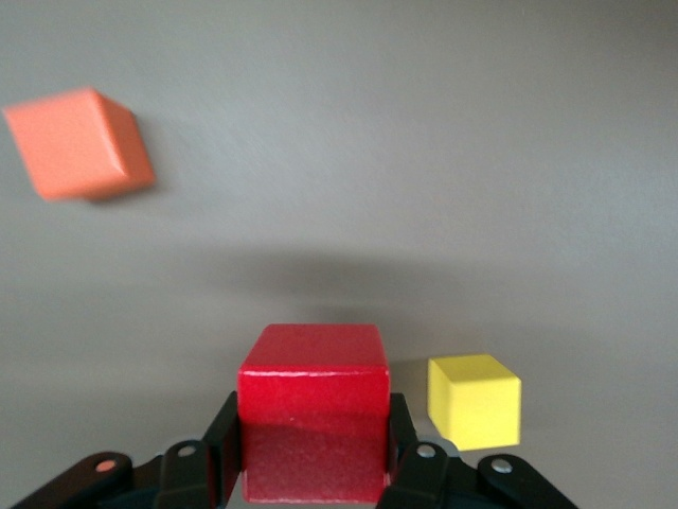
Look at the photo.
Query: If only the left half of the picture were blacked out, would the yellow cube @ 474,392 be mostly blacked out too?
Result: no
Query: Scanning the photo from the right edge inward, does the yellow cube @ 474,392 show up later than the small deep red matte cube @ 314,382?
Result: no
